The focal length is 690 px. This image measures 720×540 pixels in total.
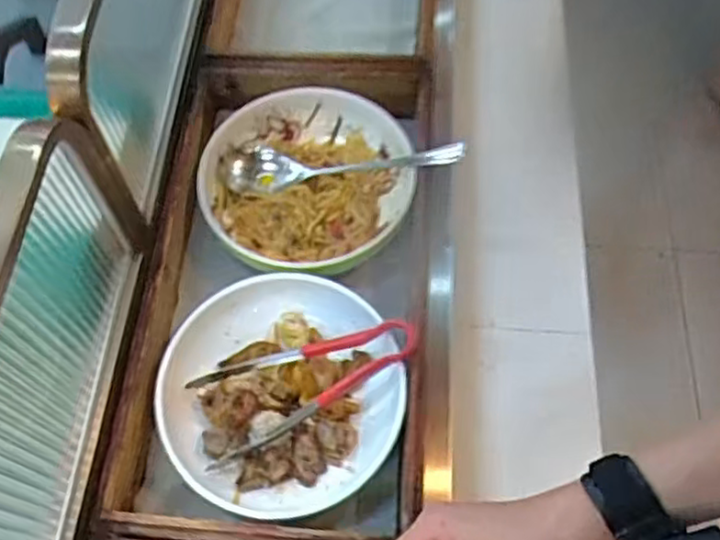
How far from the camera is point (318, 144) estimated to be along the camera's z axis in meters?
0.877

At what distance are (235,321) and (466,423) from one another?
349mm

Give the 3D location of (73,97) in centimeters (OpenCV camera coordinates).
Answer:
(-23.6, -14.2, 56.0)

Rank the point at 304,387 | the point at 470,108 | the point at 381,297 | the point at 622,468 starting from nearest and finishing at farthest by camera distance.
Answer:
the point at 622,468 → the point at 304,387 → the point at 381,297 → the point at 470,108

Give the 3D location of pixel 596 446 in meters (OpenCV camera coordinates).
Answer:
(0.303, 0.227, 0.912)

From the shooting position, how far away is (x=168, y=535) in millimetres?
617

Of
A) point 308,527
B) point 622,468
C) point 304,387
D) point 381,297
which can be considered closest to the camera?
point 622,468

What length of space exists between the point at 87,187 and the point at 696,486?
20.89 inches

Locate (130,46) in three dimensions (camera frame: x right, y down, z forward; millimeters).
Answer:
(-248, -242, 738)

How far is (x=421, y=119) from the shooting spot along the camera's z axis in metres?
0.904

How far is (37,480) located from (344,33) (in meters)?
0.691

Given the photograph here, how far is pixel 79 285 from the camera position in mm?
680

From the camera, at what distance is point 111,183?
2.145 ft

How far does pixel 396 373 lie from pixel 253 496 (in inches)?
7.29

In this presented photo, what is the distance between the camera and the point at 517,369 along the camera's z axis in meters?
0.923

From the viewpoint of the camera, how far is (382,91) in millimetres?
889

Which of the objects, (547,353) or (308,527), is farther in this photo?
(547,353)

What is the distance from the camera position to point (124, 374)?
2.259 ft

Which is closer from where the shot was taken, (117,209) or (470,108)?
(117,209)

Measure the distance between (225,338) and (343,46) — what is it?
0.488m

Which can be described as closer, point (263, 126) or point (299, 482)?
point (299, 482)

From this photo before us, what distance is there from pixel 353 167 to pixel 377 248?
0.431ft

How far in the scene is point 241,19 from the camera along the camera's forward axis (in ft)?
3.151
